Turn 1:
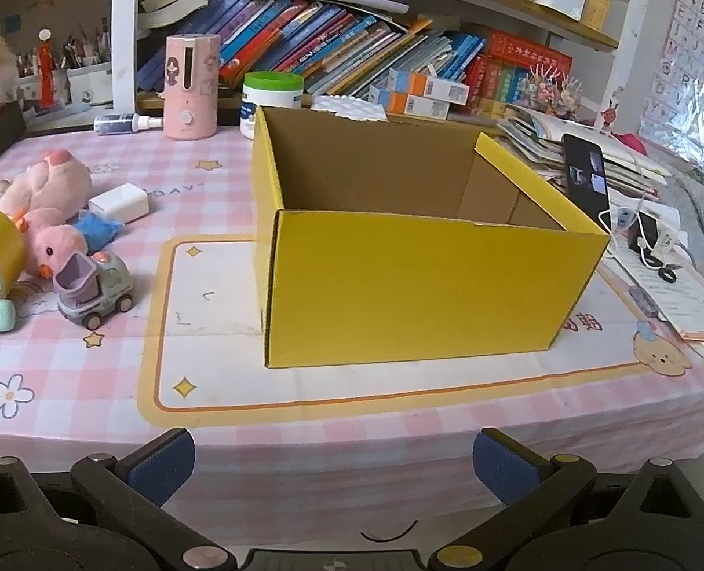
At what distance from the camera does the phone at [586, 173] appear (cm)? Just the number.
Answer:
58.0
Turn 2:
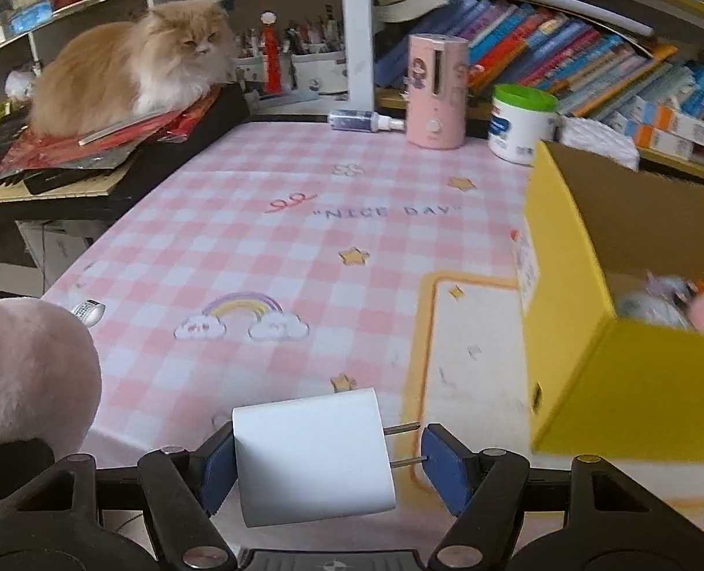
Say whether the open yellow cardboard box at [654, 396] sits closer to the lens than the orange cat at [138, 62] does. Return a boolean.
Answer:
True
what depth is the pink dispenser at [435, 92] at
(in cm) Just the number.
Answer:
53.7
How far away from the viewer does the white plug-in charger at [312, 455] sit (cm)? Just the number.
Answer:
11.9
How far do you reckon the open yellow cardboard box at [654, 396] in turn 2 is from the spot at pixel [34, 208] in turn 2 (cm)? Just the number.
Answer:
77.2
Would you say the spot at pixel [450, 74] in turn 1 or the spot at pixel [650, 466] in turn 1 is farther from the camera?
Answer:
spot at pixel [450, 74] in turn 1
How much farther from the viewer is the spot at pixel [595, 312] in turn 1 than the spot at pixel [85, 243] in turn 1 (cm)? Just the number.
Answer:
10.2
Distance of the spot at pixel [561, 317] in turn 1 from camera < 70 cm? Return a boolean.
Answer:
True
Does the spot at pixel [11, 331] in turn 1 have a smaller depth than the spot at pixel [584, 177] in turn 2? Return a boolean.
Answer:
True
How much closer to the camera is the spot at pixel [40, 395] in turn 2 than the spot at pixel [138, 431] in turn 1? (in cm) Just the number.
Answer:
10.9
